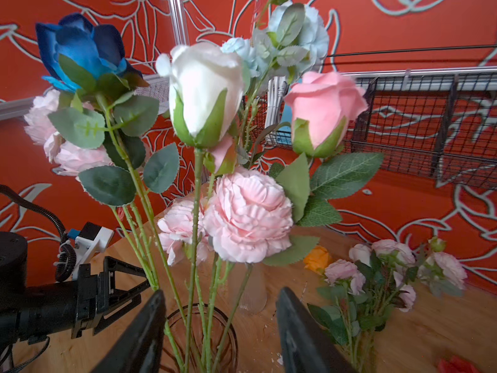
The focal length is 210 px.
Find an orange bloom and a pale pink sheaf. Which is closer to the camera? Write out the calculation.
Orange bloom: at (318, 259), depth ≈ 49.7 cm
Pale pink sheaf: at (249, 212), depth ≈ 15.5 cm
Compare the depths: 15.5 < 49.7
Answer: pale pink sheaf
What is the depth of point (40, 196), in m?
0.569
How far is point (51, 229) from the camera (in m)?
0.606
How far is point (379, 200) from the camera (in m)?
0.533
